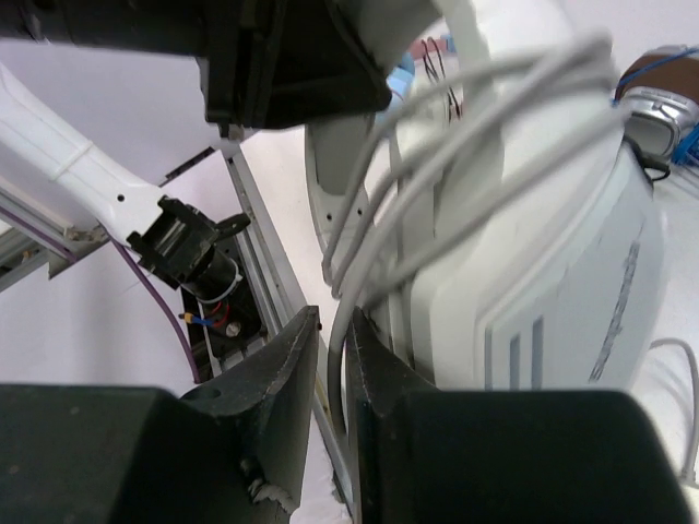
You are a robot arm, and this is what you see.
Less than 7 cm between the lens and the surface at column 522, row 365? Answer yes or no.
no
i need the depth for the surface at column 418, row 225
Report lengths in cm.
I'd estimate 11.4 cm.
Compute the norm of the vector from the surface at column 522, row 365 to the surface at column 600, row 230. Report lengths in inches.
It comes to 1.5 in.
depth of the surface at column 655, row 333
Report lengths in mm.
Roughly 336 mm.
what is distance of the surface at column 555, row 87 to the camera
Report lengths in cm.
Around 9.9 cm.
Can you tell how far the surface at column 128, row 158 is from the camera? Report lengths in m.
Approximately 0.705 m.
